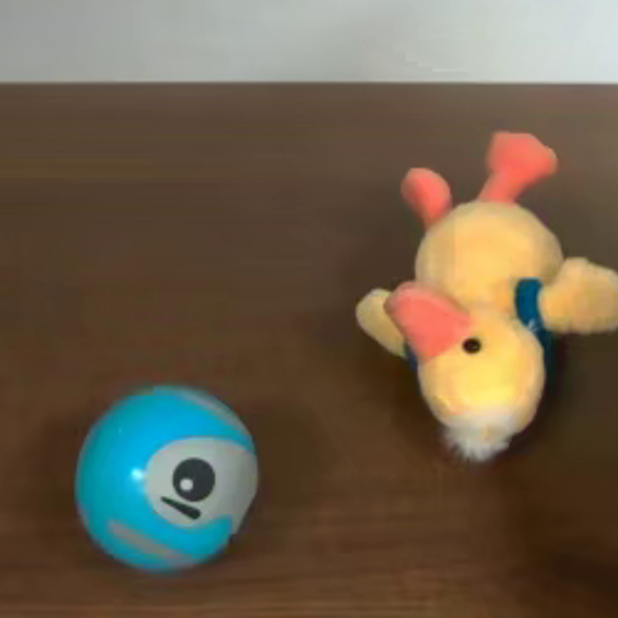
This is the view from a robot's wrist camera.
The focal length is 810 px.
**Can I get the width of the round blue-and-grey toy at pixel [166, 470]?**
56 mm

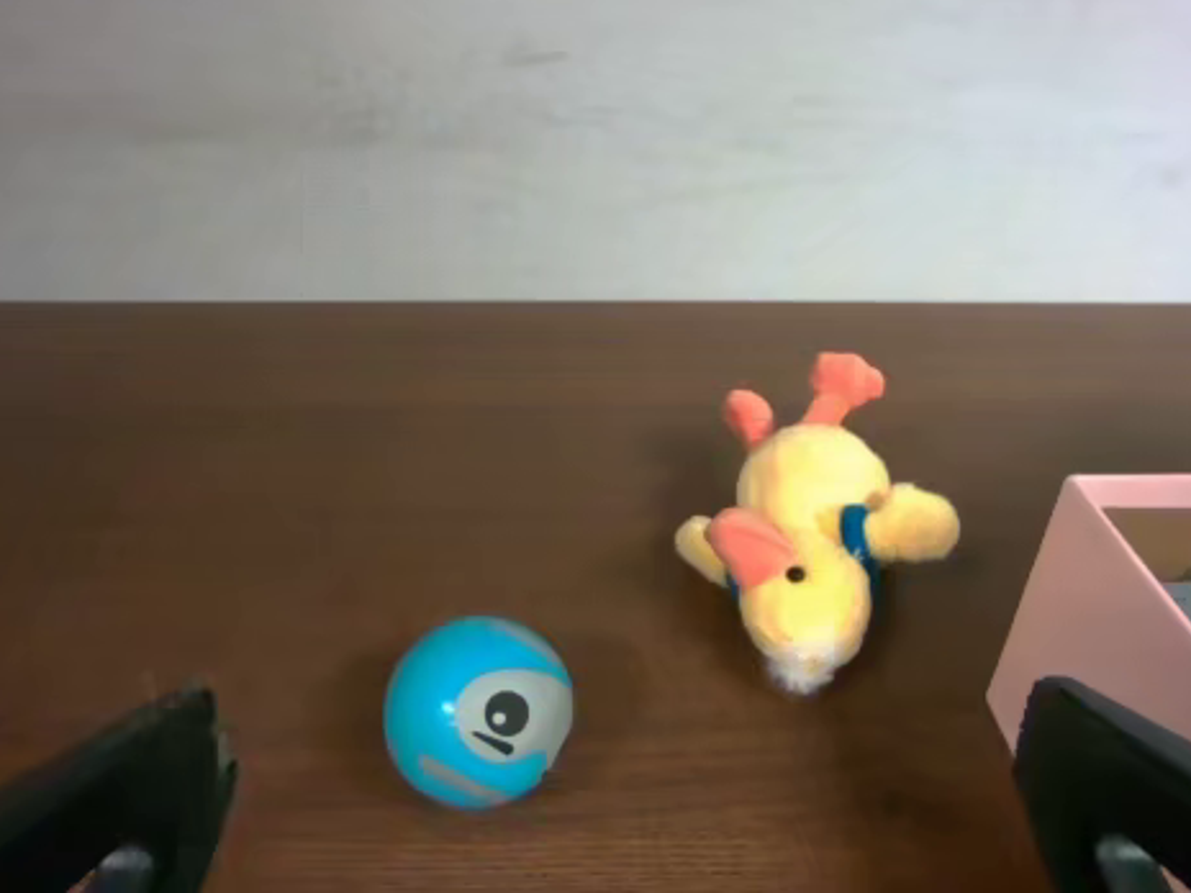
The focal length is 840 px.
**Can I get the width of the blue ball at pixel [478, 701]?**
55 mm

